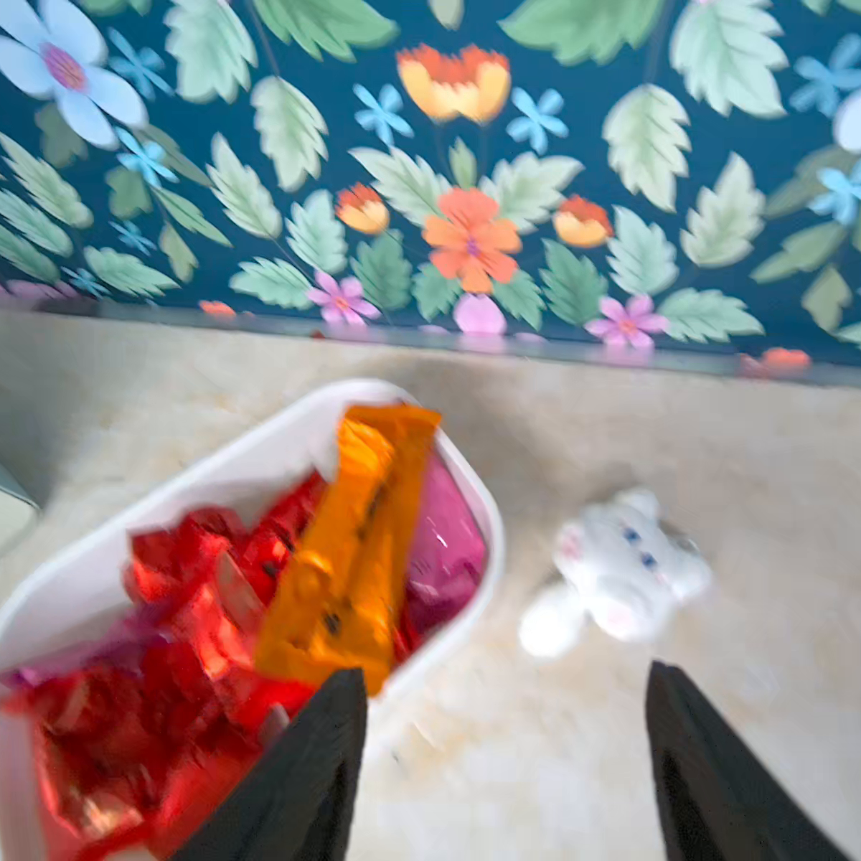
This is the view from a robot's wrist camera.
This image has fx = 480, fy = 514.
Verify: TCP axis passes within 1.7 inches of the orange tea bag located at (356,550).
no
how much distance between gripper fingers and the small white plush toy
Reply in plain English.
Measured from the fingertips, the small white plush toy is 7.3 inches away.
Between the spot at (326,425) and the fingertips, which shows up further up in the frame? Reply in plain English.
In the frame, the spot at (326,425) appears further up.
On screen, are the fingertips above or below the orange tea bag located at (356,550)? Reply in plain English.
In the shot, the fingertips are below the orange tea bag located at (356,550).
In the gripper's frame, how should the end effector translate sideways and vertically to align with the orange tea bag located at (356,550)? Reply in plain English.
The in-plane displacement from the gripper axis to the orange tea bag located at (356,550) amounts to 2.4 inches to the left and 2.5 inches down.
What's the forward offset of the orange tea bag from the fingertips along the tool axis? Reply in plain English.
The remaining forward travel before the fingers are even with the orange tea bag is 4.5 inches.
